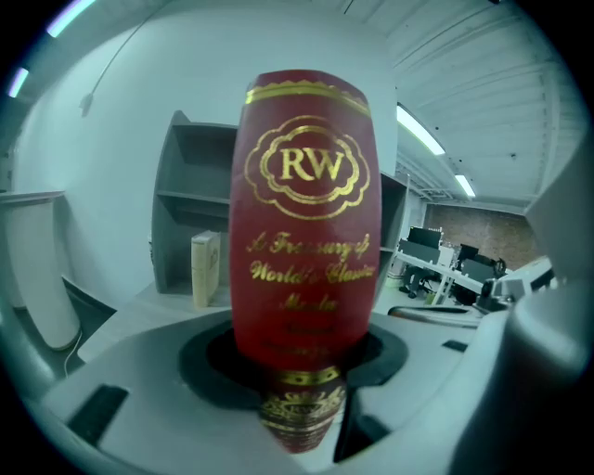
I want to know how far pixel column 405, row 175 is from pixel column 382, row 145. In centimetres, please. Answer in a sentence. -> Pixel column 405, row 175 and pixel column 382, row 145 are 22.0 cm apart.
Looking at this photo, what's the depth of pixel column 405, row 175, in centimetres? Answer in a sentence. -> By my estimate, pixel column 405, row 175 is 47.6 cm from the camera.
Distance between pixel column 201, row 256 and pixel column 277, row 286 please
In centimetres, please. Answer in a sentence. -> The direct distance between pixel column 201, row 256 and pixel column 277, row 286 works out to 38.7 cm.
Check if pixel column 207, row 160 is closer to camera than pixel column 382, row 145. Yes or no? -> yes
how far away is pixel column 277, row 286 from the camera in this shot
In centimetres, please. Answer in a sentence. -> Along the camera's viewing axis, pixel column 277, row 286 is 5.0 cm out.
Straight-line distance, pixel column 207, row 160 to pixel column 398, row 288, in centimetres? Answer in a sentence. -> Pixel column 207, row 160 and pixel column 398, row 288 are 351.6 cm apart.
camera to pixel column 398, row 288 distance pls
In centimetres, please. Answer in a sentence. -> The depth of pixel column 398, row 288 is 251.1 cm.
